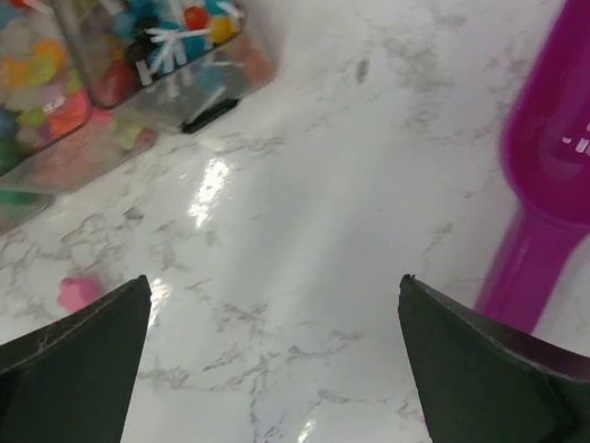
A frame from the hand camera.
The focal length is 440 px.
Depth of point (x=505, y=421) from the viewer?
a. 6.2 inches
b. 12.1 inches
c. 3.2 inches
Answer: c. 3.2 inches
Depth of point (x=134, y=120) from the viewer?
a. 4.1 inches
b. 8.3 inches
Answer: b. 8.3 inches
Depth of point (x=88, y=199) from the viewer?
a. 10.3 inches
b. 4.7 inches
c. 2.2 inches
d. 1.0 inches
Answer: a. 10.3 inches
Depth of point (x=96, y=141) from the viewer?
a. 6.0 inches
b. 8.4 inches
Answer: b. 8.4 inches
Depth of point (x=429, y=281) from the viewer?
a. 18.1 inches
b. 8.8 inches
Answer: b. 8.8 inches
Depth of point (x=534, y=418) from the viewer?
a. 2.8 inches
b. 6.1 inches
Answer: a. 2.8 inches
